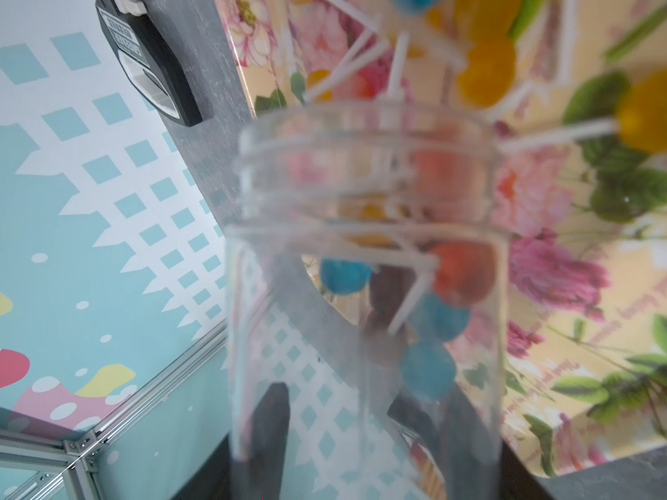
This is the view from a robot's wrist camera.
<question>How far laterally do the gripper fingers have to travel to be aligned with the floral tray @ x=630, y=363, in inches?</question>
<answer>3.8 in to the right, roughly.</answer>
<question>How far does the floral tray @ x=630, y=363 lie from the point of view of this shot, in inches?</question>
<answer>Roughly 3.9 in.</answer>
